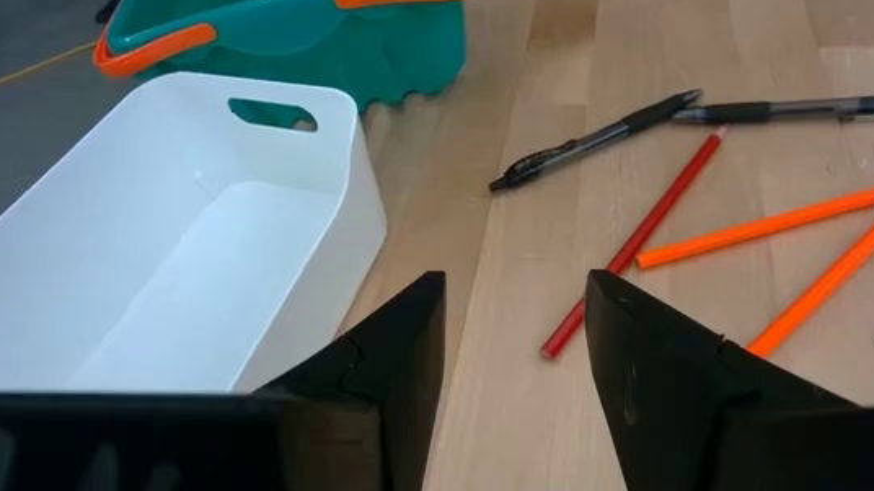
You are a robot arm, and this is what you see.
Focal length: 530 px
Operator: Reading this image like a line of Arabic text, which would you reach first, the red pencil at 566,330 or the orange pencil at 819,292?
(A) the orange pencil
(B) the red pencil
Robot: (A)
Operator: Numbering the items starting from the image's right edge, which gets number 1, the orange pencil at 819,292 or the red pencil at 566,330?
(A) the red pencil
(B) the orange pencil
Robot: (B)
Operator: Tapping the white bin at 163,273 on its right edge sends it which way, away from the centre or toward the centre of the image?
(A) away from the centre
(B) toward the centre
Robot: (A)
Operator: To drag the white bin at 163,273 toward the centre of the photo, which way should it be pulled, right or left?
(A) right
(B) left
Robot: (A)
